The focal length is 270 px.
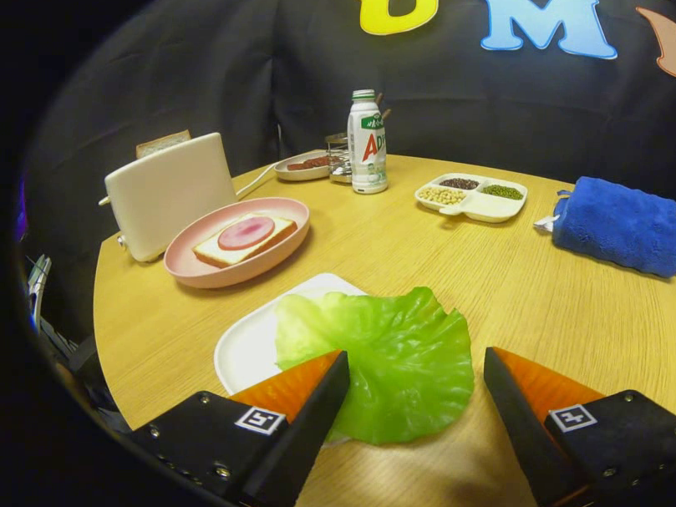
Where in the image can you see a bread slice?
(162,142)

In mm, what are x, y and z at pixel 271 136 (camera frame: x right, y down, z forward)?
(-324, -559, 1066)

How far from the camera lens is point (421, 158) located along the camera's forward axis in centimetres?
69.0

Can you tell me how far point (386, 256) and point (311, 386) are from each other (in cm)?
21.0

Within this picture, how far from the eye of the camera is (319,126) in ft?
2.872

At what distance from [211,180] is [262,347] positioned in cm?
35.5

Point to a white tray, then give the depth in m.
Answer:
[250, 348], 0.201 m

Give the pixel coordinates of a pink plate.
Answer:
(196, 269)

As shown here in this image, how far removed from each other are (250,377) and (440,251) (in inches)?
9.32

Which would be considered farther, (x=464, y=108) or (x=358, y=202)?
(x=464, y=108)

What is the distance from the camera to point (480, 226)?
1.016 ft

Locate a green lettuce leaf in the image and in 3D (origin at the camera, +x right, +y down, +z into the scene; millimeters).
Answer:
(387,356), at (25, 69, 149)

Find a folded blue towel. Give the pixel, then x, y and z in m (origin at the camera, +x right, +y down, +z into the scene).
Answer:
(622, 225), at (0.295, -0.033, 0.169)

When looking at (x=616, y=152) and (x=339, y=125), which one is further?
(x=339, y=125)

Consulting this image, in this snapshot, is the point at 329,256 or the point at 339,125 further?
the point at 339,125

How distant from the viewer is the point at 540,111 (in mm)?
409

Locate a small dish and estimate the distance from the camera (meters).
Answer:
(304, 164), 0.618 meters

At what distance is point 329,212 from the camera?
0.422 m

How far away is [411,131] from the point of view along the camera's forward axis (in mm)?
665

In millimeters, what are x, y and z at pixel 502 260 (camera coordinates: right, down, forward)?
(168, 9, 245)

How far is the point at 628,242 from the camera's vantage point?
164mm

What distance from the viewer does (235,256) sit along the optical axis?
0.297 m

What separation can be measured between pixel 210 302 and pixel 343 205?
10.51 inches
